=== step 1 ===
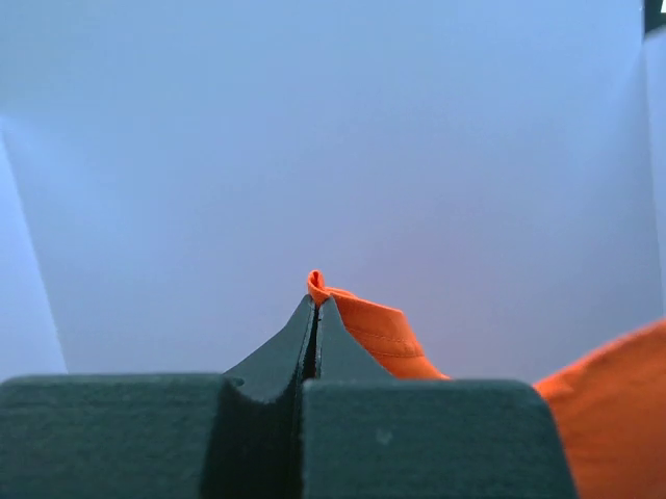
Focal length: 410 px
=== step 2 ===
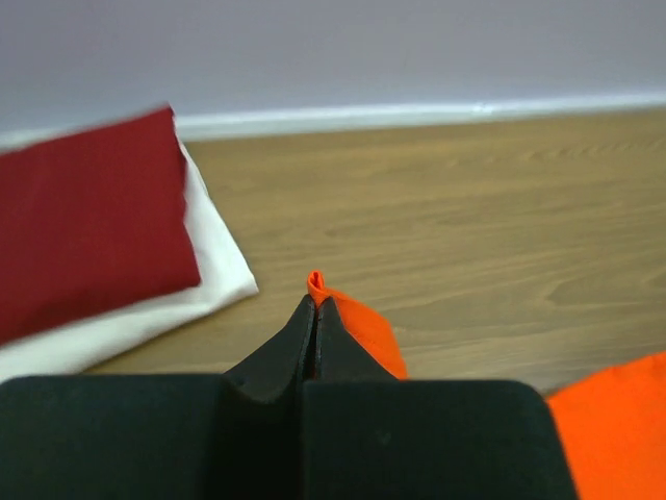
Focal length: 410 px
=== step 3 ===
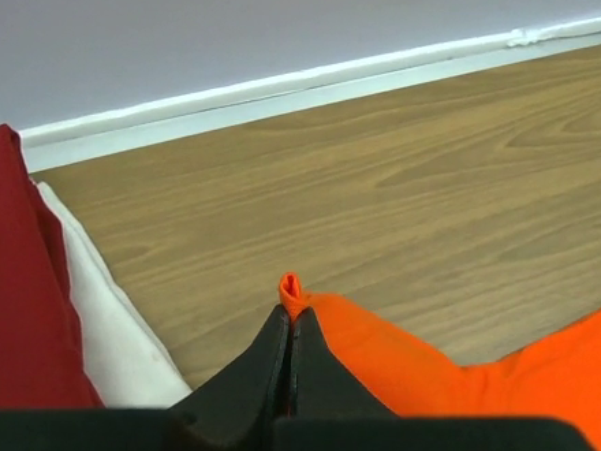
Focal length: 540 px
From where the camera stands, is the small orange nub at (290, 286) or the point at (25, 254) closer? The small orange nub at (290, 286)
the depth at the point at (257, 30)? About 34.7 centimetres
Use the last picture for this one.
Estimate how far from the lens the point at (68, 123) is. About 36.2 centimetres
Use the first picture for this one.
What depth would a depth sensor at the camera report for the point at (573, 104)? About 81.7 centimetres
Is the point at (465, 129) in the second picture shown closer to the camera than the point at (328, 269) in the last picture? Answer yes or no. No
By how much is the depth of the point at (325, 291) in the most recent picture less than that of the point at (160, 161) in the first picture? 35.8 centimetres
